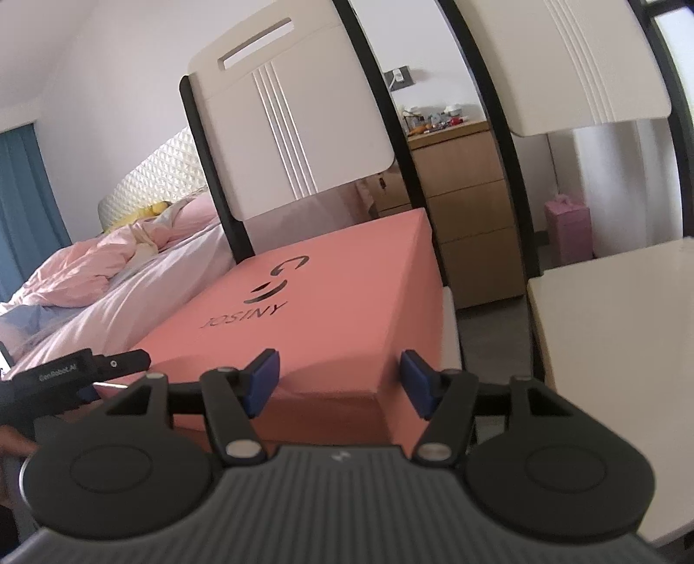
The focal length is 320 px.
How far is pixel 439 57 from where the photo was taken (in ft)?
3.264

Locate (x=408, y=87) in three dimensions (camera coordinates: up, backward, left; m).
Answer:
(0.755, -1.089, -0.275)

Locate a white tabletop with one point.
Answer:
[615,347]

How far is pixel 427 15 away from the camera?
92.0 cm

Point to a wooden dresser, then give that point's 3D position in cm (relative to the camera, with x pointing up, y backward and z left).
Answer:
(469, 208), at (20.0, -84.1, -36.7)

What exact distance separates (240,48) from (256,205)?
0.282m

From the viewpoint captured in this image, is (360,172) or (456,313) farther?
(456,313)

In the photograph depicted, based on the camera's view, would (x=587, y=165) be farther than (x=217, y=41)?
Yes

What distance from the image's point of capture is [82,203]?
196.9 cm

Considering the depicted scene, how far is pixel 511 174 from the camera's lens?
0.348 meters

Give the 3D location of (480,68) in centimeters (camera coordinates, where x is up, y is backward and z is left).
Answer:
(26.4, -31.2, -17.7)

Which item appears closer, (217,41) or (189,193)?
(217,41)

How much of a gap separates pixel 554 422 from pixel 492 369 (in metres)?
0.792

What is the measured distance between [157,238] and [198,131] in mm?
679

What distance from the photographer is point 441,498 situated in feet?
0.140

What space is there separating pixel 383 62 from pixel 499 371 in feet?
3.841

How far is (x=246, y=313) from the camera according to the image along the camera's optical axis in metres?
0.250

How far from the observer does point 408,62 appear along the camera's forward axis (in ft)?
3.419

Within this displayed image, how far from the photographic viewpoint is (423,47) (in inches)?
39.17
